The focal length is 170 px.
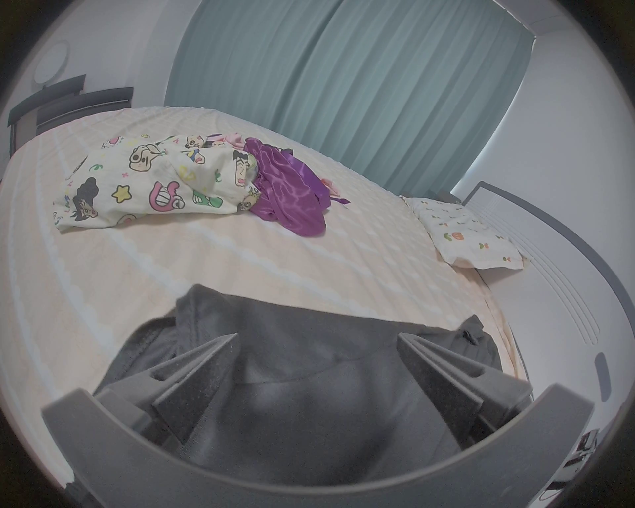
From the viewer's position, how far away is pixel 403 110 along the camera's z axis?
961 millimetres

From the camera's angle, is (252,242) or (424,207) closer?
(252,242)

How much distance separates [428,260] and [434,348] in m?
0.467

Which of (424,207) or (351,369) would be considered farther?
(424,207)

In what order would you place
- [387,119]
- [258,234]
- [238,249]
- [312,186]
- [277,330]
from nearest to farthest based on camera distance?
[277,330] → [238,249] → [258,234] → [312,186] → [387,119]

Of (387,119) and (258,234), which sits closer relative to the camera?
(258,234)

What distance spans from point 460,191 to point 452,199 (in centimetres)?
15.4

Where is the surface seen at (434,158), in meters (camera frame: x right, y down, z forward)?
(0.962, -0.780, 1.119)

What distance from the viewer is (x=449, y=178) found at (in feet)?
3.819

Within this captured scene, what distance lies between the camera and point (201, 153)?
186mm

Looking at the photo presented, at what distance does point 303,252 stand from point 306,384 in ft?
0.538

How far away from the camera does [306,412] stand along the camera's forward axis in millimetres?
101

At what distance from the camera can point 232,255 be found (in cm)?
18.4

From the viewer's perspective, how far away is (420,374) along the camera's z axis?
0.064m

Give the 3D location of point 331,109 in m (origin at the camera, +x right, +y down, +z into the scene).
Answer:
(0.111, -1.119, 1.086)

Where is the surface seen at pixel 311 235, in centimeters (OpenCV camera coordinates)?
(-0.9, -3.0, 27.7)

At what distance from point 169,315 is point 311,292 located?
143 millimetres

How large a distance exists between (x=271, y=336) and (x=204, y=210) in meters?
0.179

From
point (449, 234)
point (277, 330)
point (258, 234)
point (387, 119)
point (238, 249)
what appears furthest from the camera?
point (387, 119)

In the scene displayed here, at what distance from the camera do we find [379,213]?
54.3 cm

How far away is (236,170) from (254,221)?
0.252ft

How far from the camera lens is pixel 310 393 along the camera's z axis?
11.4 centimetres

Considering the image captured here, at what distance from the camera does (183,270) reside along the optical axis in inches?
5.63
